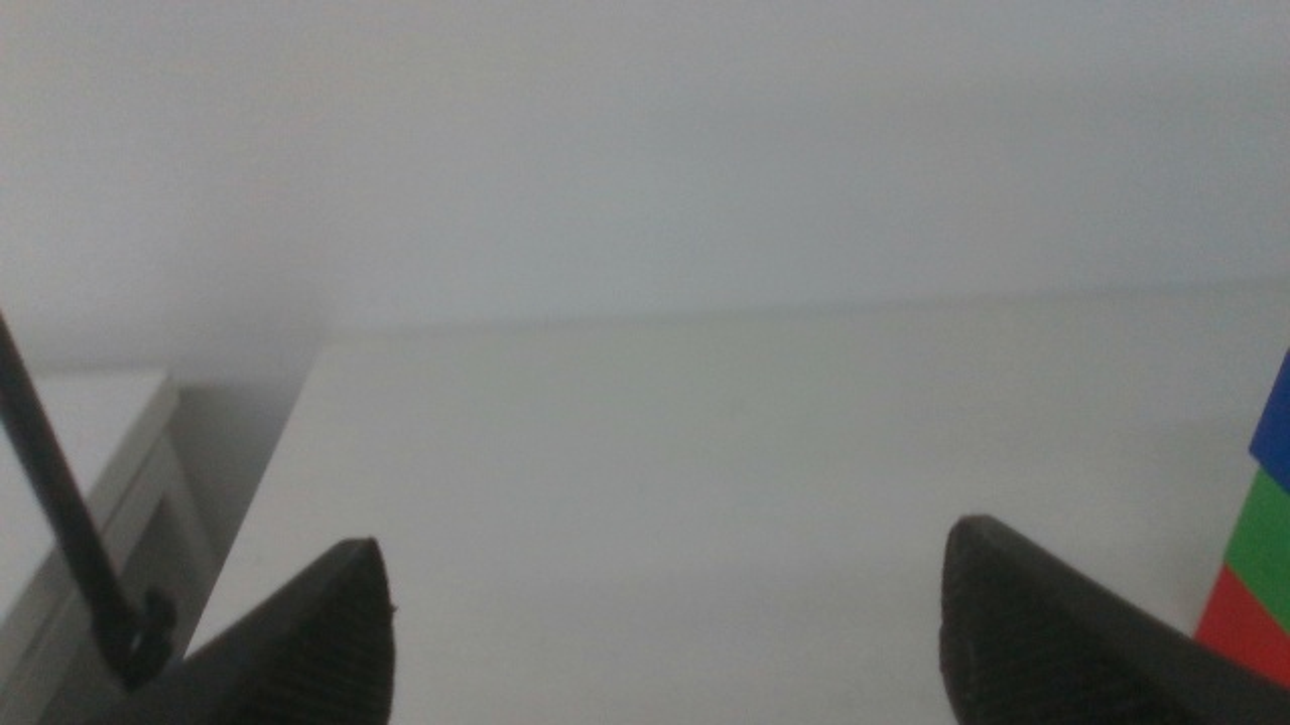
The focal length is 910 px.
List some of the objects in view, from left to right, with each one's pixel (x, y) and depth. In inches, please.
1. white drawer cabinet: [111, 427], 23.4 in
2. colorful block stack: [1246, 617], 14.6 in

